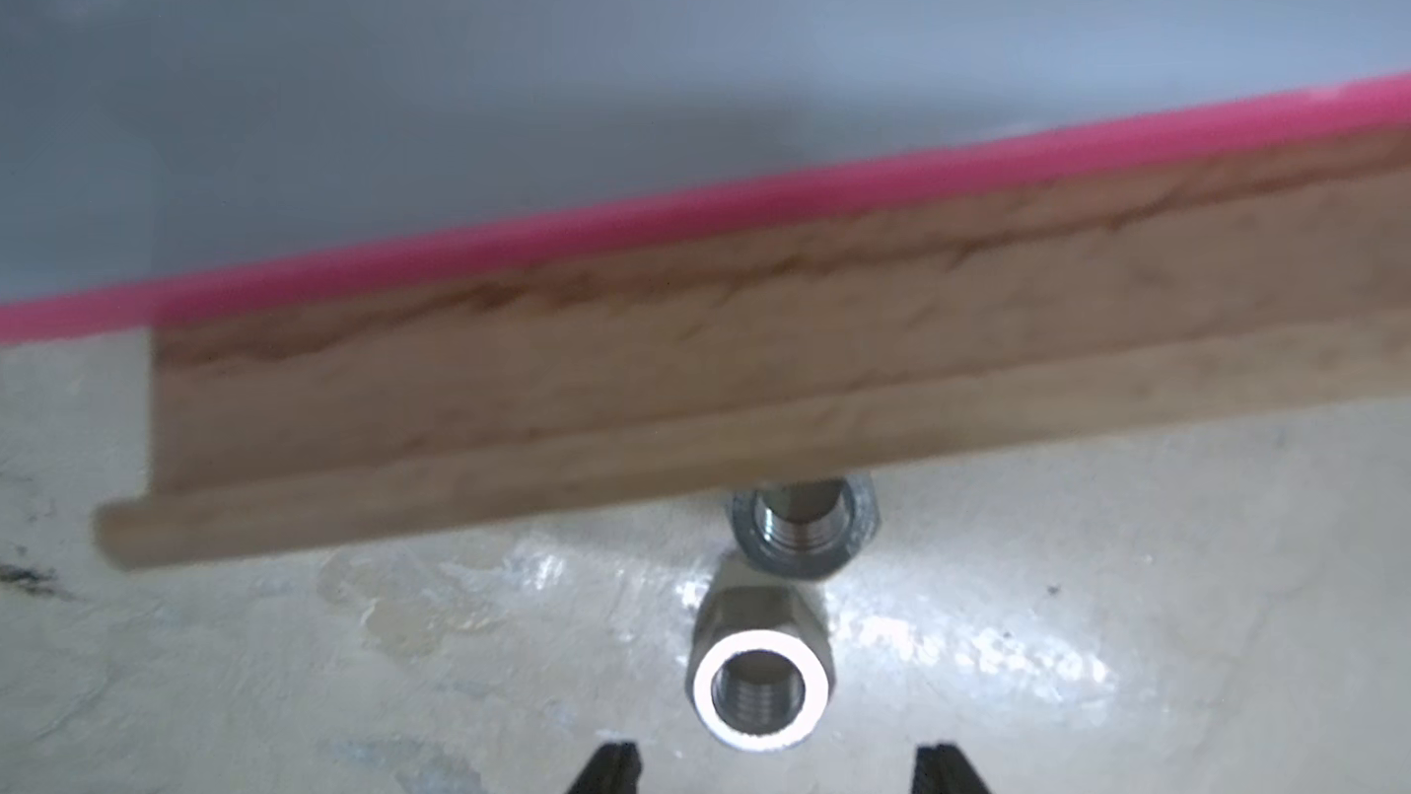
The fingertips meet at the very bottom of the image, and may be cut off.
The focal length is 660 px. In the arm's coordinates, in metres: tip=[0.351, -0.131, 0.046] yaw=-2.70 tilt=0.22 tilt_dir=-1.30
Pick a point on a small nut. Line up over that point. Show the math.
Small nut: at (804, 528)
Spot straight below the gripper: (781, 665)
Gap right in the image ≈ 0.003 m
Gap up in the image ≈ 0.026 m
Image right, in the arm's axes = (cos(yaw), sin(yaw)) = (cos(-2.70), sin(-2.70)) = (-0.904, -0.427)
Image up, in the arm's axes = (-sin(yaw), cos(yaw)) = (0.427, -0.904)
Move = gap right × image right + gap up × image up = 0.003 × (-0.904, -0.427) + 0.026 × (0.427, -0.904) = (0.008, -0.025) m
Goal = tip + move = (0.351, -0.131) + (0.008, -0.025) = (0.359, -0.156) m
Distance to move = √(0.008² + (-0.025)²) = 0.026 m
Already lined up (within 0.02 m)? 0.026 ≥ 0.02, so no
